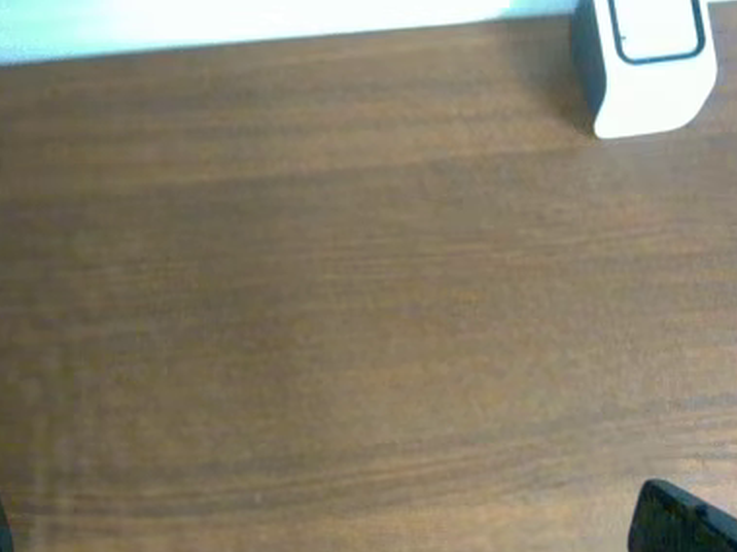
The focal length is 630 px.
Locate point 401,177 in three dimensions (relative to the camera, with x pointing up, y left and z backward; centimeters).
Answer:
(8.3, -2.7, -54.7)

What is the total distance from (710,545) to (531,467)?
0.398m

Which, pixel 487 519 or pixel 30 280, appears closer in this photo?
pixel 487 519

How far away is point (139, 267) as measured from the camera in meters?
0.506

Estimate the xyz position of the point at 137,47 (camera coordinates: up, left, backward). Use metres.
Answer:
(0.218, 0.222, -0.595)

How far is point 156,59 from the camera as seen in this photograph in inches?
23.22

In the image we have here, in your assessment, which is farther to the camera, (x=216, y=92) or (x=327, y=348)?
(x=216, y=92)

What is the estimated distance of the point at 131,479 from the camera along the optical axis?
1.445 ft

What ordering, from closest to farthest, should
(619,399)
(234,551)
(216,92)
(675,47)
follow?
(234,551), (619,399), (675,47), (216,92)

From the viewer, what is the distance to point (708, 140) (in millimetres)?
572

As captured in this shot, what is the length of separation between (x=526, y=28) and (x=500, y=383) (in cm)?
34.7

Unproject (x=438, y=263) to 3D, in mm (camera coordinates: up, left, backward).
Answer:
(10, -55, -517)

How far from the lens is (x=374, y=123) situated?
56.8 centimetres

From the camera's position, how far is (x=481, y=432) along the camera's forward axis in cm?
46.4

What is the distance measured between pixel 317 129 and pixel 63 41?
10.16 inches

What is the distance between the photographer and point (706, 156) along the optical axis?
1.855ft

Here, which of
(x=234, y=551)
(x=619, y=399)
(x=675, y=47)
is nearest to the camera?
(x=234, y=551)

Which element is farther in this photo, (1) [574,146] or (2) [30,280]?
(1) [574,146]

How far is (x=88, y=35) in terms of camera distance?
57.6 cm

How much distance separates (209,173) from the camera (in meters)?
0.543

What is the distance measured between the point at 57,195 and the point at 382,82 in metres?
0.306

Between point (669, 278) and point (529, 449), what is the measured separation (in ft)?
0.603

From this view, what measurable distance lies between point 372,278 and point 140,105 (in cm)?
27.0
